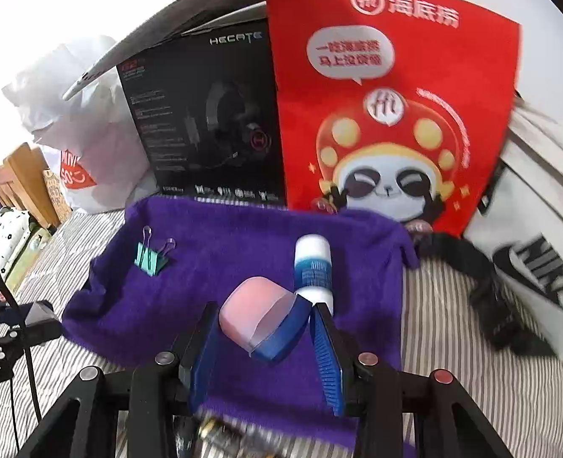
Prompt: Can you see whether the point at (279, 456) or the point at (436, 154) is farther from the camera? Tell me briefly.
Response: It's the point at (436, 154).

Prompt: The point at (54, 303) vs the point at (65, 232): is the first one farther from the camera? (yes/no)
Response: No

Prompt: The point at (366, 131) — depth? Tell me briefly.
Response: Maybe 22.2 centimetres.

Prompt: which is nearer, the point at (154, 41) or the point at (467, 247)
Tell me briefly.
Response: That would be the point at (154, 41).

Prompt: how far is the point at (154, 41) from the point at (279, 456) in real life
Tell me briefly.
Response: 40.0 centimetres

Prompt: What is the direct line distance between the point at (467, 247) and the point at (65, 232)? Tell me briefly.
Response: Just about 63.6 centimetres.

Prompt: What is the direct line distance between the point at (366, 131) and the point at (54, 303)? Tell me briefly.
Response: About 45.6 centimetres.

